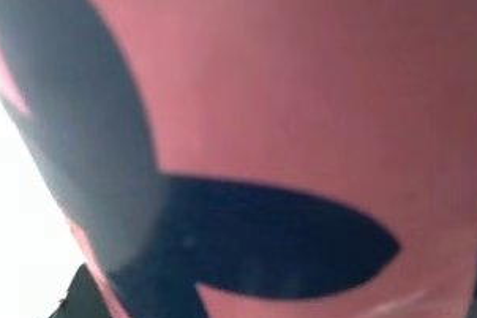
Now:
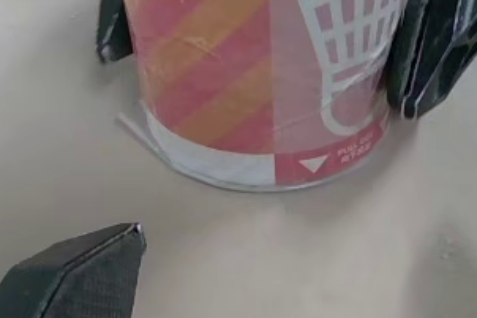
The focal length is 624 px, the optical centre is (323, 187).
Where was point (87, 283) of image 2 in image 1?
on the gripper
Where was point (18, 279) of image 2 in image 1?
on the gripper
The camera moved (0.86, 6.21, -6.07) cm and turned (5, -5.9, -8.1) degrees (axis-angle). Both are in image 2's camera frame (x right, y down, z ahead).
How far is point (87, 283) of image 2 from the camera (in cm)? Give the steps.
In image 1: it moves with the camera, so can't triangulate
Depth ≈ 8.0 cm
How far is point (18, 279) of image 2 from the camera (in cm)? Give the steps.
In image 1: it moves with the camera, so can't triangulate
Depth ≈ 7.4 cm
